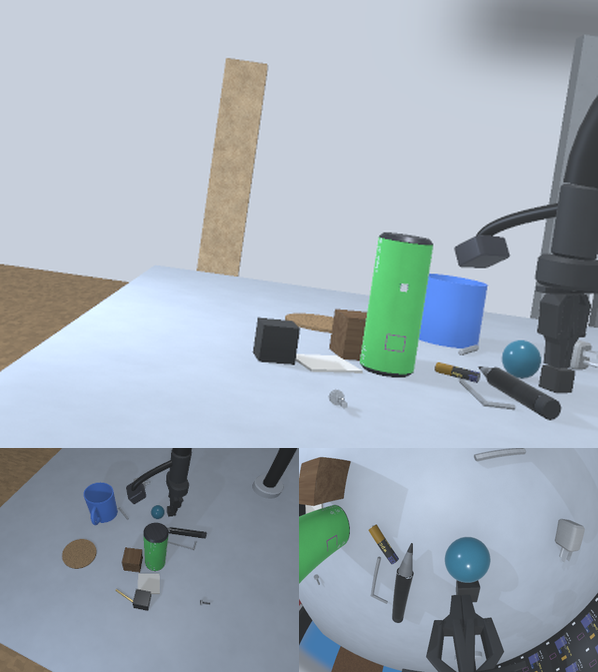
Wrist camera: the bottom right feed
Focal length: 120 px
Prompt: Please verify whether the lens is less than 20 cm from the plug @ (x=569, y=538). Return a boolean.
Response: true

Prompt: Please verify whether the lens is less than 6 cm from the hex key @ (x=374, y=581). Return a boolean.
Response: false

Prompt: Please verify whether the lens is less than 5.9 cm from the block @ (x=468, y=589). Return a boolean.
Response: false

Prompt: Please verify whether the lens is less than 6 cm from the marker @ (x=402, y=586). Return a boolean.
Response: false

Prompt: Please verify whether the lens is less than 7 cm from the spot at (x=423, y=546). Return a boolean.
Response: false

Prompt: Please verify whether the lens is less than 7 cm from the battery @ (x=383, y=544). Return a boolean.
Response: false

